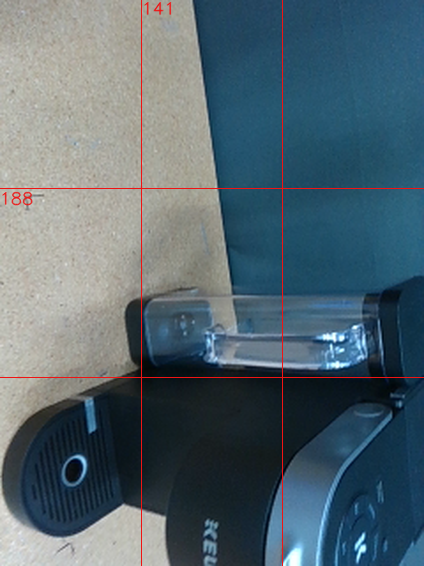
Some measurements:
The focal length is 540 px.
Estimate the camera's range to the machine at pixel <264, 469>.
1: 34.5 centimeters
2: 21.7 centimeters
1: 34.5 centimeters
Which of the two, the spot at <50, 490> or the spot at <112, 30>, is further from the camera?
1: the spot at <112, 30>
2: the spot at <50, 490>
1: the spot at <112, 30>
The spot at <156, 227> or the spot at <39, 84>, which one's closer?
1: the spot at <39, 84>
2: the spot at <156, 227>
1: the spot at <39, 84>
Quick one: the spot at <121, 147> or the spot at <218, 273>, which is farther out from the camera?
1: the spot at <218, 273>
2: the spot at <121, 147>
1: the spot at <218, 273>
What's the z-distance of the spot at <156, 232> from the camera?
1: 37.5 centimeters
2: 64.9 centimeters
2: 64.9 centimeters
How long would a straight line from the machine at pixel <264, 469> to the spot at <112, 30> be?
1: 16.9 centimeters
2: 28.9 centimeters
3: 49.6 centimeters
3: 49.6 centimeters
